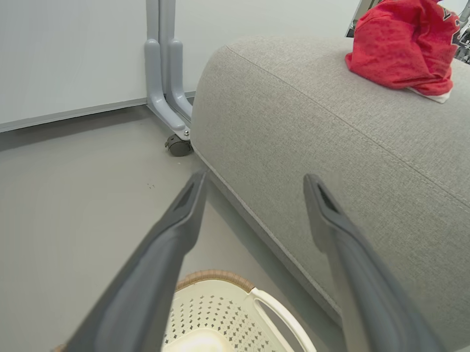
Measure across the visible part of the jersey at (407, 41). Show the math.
True span ~ 12.8 cm
Endpoints: (354, 26), (454, 56)
Span in the image = sqrt((454 - 354)**2 + (56 - 26)**2) = 104 px
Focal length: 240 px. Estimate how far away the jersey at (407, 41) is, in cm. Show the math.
Distance from the camera = focal length * true span / span in the image = 240 * 12.8 / 104 = 29.5 cm
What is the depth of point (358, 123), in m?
0.272
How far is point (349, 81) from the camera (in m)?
0.315
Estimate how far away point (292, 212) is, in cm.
32.8
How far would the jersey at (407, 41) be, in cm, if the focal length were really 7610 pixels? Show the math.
Distance from the camera = focal length * true span / span in the image = 7610 * 12.8 / 104 = 936.6 cm
